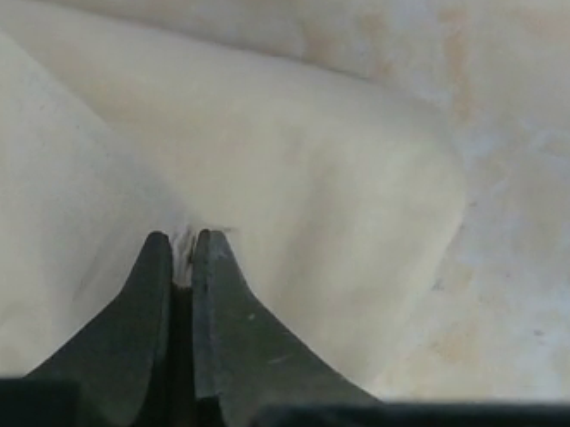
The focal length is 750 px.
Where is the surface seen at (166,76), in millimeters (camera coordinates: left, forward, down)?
(39, 234, -44)

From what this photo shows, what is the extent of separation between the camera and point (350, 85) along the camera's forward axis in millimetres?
241

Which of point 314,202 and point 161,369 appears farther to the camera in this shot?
point 314,202

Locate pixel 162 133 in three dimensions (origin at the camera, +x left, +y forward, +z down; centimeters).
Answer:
(4.0, 23.6, -2.6)

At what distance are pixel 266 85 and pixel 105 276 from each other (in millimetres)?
80

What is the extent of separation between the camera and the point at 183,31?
30.1cm

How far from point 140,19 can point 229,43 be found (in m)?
0.04

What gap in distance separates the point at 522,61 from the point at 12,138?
0.20 m

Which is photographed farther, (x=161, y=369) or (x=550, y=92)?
(x=550, y=92)

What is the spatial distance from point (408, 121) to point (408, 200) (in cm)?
2.4

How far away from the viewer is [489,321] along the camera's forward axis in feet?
1.00

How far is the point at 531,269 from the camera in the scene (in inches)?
12.00

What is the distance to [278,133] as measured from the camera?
0.763 ft

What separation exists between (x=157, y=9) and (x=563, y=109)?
16.7 cm

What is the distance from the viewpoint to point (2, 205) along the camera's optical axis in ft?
0.77

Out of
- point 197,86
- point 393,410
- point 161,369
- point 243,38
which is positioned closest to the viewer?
point 393,410

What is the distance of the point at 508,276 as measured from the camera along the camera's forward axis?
0.30 m

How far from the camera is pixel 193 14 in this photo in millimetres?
301

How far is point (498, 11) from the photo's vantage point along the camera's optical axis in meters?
0.30

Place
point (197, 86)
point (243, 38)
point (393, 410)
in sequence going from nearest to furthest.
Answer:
1. point (393, 410)
2. point (197, 86)
3. point (243, 38)

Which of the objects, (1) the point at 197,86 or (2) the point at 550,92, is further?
(2) the point at 550,92

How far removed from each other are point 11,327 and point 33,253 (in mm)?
26

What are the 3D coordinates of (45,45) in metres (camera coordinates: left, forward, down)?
(0.079, 0.235, -0.055)
